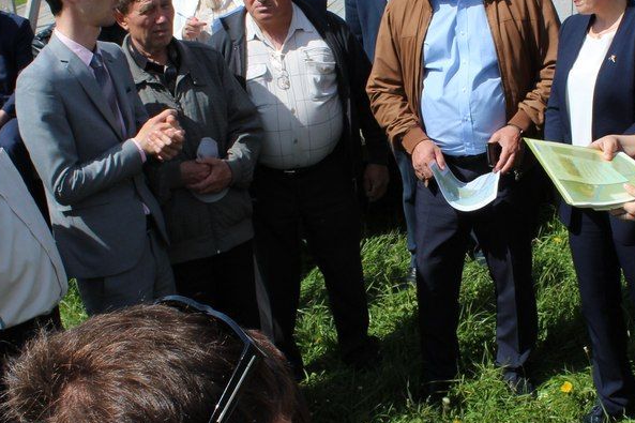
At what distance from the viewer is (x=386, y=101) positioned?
4355 mm

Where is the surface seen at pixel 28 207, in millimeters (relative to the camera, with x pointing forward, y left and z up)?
(3525, 999, 17)

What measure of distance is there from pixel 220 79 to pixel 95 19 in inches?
26.0

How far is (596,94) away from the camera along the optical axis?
3632 millimetres

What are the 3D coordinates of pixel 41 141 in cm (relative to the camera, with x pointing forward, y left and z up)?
(374, 102, 26)

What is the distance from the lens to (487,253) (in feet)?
14.3

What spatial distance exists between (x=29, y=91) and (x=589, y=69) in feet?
6.97

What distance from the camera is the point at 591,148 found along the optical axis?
3327mm

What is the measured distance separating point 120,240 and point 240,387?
270cm

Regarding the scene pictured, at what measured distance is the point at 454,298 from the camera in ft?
14.4

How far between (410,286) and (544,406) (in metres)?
1.55

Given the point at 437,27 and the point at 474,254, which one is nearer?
the point at 437,27

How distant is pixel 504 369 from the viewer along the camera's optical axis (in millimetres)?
4431

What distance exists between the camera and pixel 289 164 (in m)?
4.49

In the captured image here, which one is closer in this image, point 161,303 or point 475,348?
point 161,303

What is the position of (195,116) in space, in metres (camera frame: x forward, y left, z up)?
(4.25, 0.52, 0.41)

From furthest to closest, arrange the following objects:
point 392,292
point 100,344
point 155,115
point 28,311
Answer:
point 392,292, point 155,115, point 28,311, point 100,344

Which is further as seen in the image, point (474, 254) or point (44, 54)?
point (474, 254)

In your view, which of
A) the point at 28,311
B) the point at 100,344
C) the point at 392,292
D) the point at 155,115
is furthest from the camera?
the point at 392,292

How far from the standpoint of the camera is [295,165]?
4.49 m

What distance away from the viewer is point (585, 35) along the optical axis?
374cm

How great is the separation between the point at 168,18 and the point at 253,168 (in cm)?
73

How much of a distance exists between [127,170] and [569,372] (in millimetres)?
2167
